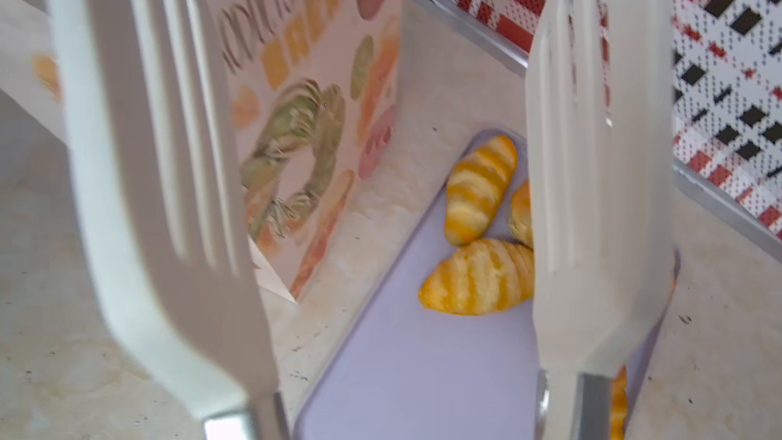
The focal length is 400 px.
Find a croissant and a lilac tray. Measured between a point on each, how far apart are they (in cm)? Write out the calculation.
Croissant: pixel (481, 281), depth ≈ 35.5 cm
Lilac tray: pixel (415, 423), depth ≈ 35.2 cm
Offset across the image ≈ 13.2 cm
Depth offset = 35.5 − 35.2 = 0.3 cm
Distance = √(offset across the image² + depth offset²) = √(13.2² + 0.3²) = 13.2 cm
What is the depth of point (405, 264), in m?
0.393
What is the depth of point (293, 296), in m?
0.349
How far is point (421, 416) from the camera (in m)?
0.354
